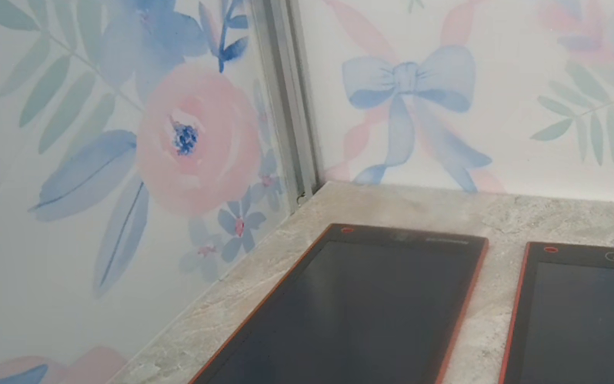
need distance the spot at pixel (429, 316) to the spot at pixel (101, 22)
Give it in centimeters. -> 29.0
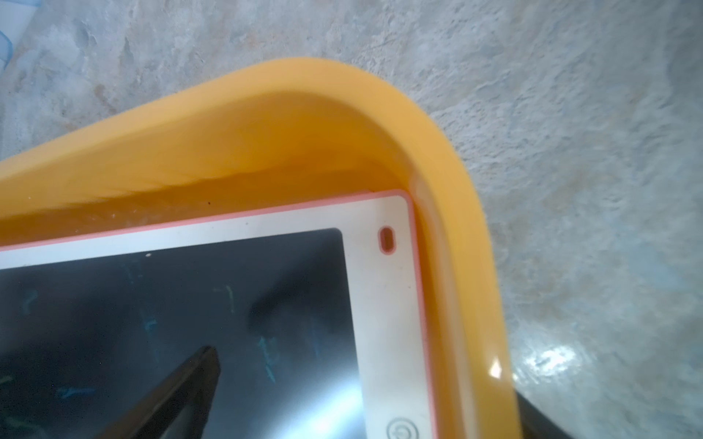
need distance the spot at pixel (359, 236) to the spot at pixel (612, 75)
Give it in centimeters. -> 11.9
